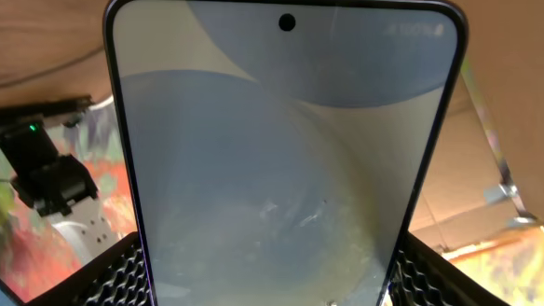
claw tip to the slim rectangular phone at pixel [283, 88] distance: 0.054m
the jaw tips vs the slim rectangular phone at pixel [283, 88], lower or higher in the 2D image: lower
